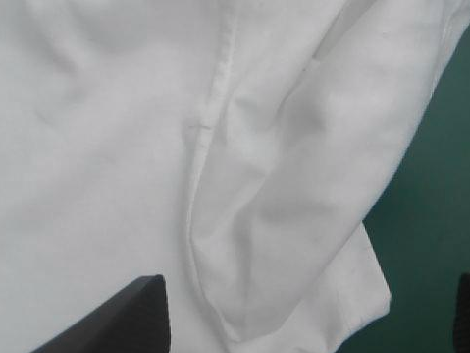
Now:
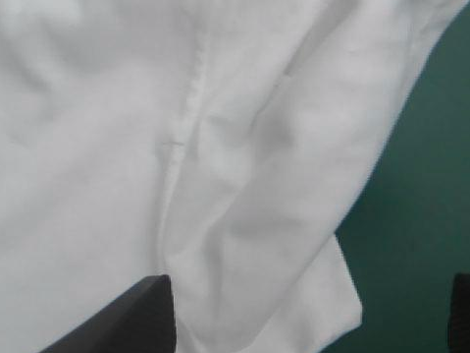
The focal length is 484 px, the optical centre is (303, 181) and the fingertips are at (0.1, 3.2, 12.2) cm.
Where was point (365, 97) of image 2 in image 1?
[397, 80]
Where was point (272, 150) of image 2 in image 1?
[302, 135]
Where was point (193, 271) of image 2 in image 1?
[222, 255]
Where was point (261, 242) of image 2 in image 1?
[290, 227]
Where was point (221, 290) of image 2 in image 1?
[250, 274]
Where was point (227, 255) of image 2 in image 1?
[256, 239]
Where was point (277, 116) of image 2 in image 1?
[306, 100]
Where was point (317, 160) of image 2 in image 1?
[348, 145]
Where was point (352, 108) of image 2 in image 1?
[384, 92]
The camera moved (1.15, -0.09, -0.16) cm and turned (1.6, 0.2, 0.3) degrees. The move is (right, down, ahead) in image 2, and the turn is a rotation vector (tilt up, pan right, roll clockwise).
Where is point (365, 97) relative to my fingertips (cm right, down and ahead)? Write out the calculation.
Same point in image 1: (397, 80)
Lens distortion: small
Without the rotation = (397, 80) rotated by (-1.6, -0.2, -0.3) degrees = (394, 94)
Disparity in x = 394 - 365 = 29 px
Pixels from centre = 394 - 303 = 91 px
Depth = (focal length · move right - pixels from centre · move ahead) / disparity = (484 · 1.15 - 91 · (-0.16)) / 29 = (556.6 - (-14.56)) / 29 = 571.16 / 29 = 19.7 cm
Right of the camera = (x - centre x) · depth / focal length = (365 - 303) · 19.7 / 484 = 2.5 cm
Down from the camera = (y - centre y) · depth / focal length = (97 - 181) · 19.7 / 484 = -3.4 cm
Offset = (right, down, depth) - fingertips = (2.5, -3.4, 19.7) - (0.1, 3.2, 12.2) = (2.4, -6.6, 7.5) cm
Between the fingers? no
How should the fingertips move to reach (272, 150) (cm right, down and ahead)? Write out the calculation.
Same point in image 1: (302, 135)
Lens distortion: small
Without the rotation = (302, 135) rotated by (-1.6, -0.2, -0.3) degrees = (300, 149)
Disparity in x = 300 - 272 = 28 px
Pixels from centre = 300 - 303 = -3 px
Depth = (focal length · move right - pixels from centre · move ahead) / disparity = (484 · 1.15 - (-3) · (-0.16)) / 28 = (556.6 - 0.48) / 28 = 556.12 / 28 = 19.9 cm
Right of the camera = (x - centre x) · depth / focal length = (272 - 303) · 19.9 / 484 = -1.3 cm
Down from the camera = (y - centre y) · depth / focal length = (150 - 181) · 19.9 / 484 = -1.3 cm
Offset = (right, down, depth) - fingertips = (-1.3, -1.3, 19.9) - (0.1, 3.2, 12.2) = (-1.4, -4.5, 7.7) cm
Between the fingers? no
